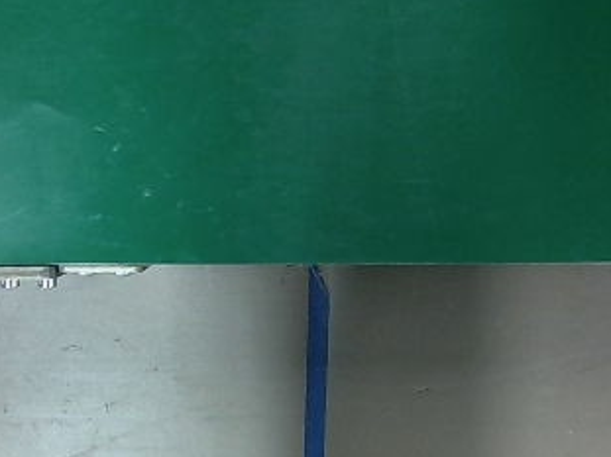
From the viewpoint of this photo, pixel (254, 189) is 0.36 metres away.
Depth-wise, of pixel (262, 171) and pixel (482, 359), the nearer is pixel (262, 171).
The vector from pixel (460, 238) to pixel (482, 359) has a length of 0.10 metres.
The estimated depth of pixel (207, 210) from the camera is 0.36 metres.
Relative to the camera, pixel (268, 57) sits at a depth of 0.36 metres.
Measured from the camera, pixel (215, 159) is 0.36 metres away.
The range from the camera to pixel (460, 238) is 0.37 metres.
